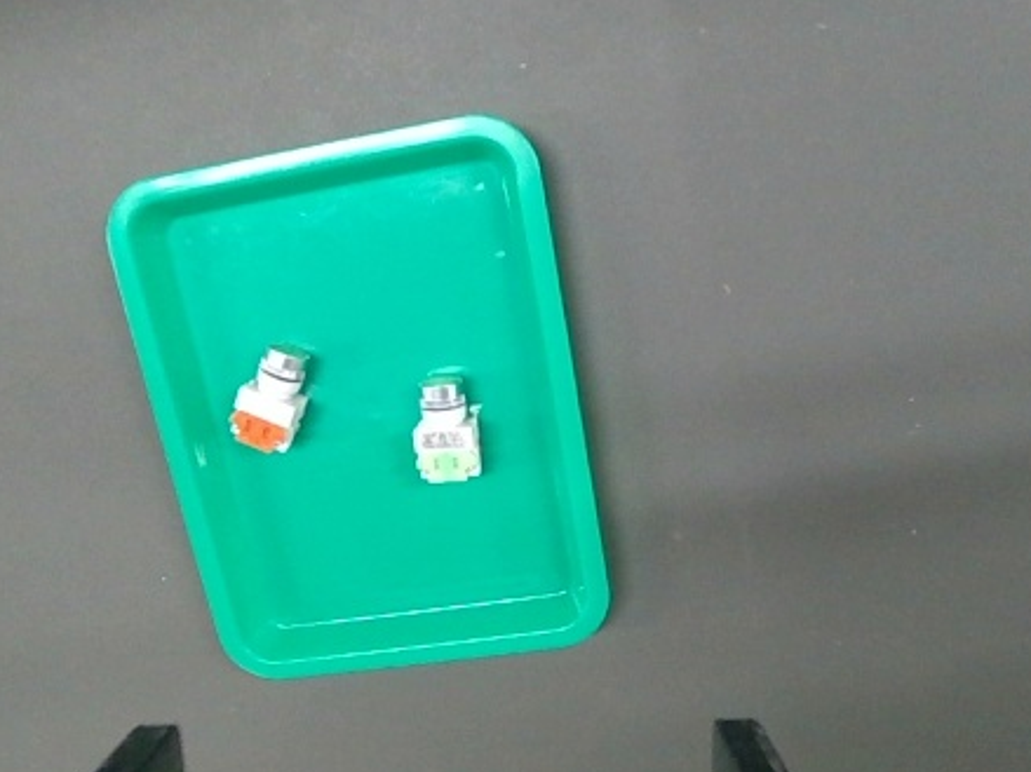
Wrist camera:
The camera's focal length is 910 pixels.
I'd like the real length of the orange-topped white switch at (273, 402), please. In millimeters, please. Roughly 63 millimeters at its longest.
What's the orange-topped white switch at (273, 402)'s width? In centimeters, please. That'd be about 4.2 centimeters.
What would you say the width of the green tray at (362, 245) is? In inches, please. That'd be about 10.5 inches.
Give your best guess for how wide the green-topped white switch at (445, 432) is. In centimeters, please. I'd put it at 3.7 centimeters.
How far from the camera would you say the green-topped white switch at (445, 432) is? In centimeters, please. I'd estimate 55.5 centimeters.
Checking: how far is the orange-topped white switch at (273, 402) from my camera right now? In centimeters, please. 56.1 centimeters from the camera.
